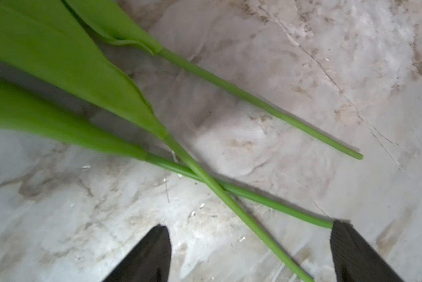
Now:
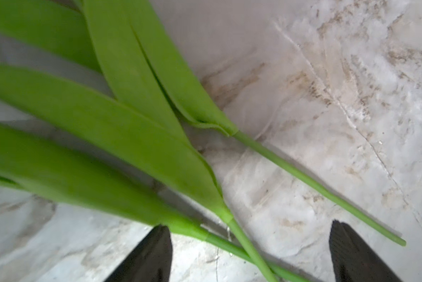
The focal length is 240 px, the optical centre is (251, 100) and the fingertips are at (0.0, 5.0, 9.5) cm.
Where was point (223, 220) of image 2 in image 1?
[166, 143]
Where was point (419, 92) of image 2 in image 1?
[364, 5]
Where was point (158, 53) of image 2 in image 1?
out of view
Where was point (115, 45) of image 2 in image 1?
out of view
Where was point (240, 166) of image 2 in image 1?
[176, 88]
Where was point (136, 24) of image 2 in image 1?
out of view
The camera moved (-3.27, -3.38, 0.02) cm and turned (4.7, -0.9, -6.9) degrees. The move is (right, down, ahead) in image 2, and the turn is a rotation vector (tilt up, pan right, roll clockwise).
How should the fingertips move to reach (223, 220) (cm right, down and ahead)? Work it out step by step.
Match in image 1: (166, 143)
Lens distortion: small, but non-square pixels can throw off triangulation
Depth by eye ~ 12.5 cm
Right of the camera ~ -1.5 cm
Down from the camera ~ 5.8 cm
Offset = (right, down, depth) - fingertips = (-1.5, 5.8, 12.5) - (0.0, 5.0, 9.5) = (-1.5, 0.8, 3.0) cm
Is that point where the fingertips would close? no
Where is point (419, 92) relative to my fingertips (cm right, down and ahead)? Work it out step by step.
Match in image 1: (364, 5)
Lens distortion: small, but non-square pixels can throw off triangulation
Depth by eye ~ 17.9 cm
Right of the camera = (x - centre x) * depth / focal length = (419 - 251) * 17.9 / 240 = 12.5 cm
Down from the camera = (y - centre y) * depth / focal length = (92 - 100) * 17.9 / 240 = -0.6 cm
Offset = (right, down, depth) - fingertips = (12.5, -0.6, 17.9) - (0.0, 5.0, 9.5) = (12.5, -5.6, 8.4) cm
Is that point where the fingertips would close? no
